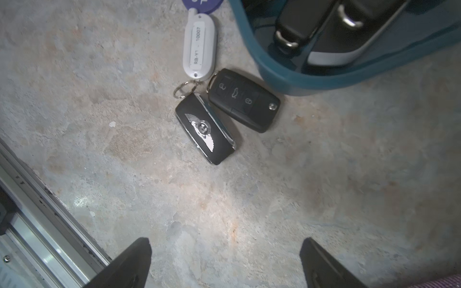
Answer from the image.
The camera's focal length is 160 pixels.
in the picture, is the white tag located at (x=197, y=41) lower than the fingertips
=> No
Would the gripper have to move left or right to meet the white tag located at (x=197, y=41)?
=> Left
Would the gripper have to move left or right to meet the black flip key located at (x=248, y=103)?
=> Right
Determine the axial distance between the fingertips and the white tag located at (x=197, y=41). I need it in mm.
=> 123 mm
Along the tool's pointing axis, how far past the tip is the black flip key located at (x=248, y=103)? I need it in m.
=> 0.085 m
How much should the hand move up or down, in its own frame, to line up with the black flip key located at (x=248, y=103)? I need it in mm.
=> 58 mm up
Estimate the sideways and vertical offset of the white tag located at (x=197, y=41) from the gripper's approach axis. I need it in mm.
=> 28 mm left, 107 mm up
